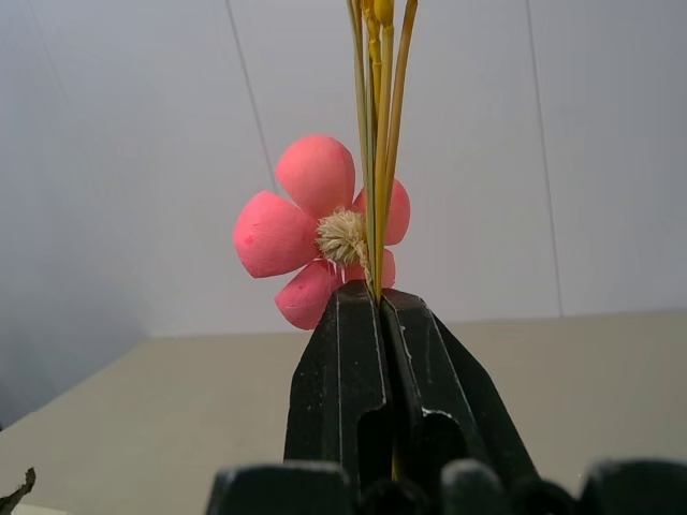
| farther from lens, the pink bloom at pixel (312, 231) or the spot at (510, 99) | the spot at (510, 99) |
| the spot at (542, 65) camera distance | 47.5 centimeters |
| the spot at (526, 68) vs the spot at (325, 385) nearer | the spot at (325, 385) |
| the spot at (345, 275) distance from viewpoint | 11.0 centimeters |
